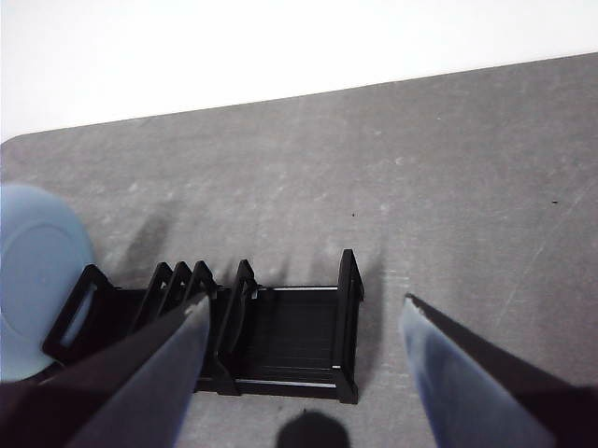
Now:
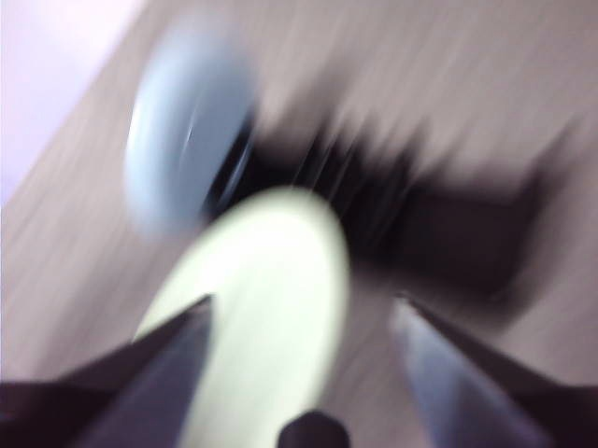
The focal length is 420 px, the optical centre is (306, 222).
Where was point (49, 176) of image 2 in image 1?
out of view
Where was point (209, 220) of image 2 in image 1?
[51, 364]
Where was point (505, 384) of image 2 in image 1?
on the gripper
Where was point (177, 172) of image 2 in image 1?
[10, 314]
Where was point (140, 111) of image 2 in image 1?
out of view
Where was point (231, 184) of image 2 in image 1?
[76, 321]
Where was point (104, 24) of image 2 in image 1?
out of view
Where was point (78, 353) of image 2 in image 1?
out of view
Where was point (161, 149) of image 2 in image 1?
out of view
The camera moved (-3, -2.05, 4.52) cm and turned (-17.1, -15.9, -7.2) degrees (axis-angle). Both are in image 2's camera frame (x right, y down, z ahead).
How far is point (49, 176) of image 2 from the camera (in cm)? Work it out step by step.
Match in image 1: out of view, so can't triangulate
Depth by eye ≈ 73.9 cm
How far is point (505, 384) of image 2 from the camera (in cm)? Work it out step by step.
Match in image 1: it moves with the camera, so can't triangulate
Depth by eye ≈ 8.1 cm
